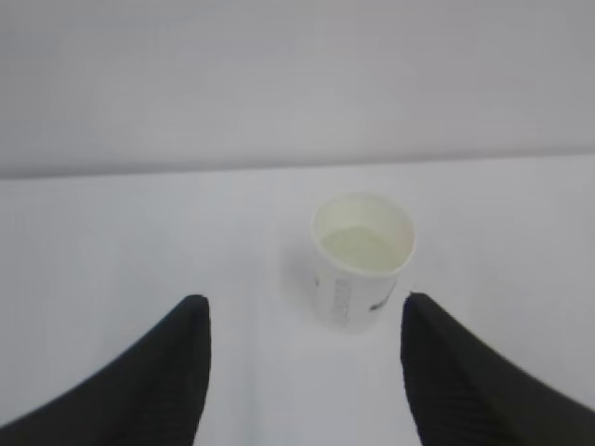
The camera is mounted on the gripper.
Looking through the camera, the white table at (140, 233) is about 47 cm away.
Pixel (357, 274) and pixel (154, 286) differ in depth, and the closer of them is pixel (357, 274).
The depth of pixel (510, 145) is 61 cm.
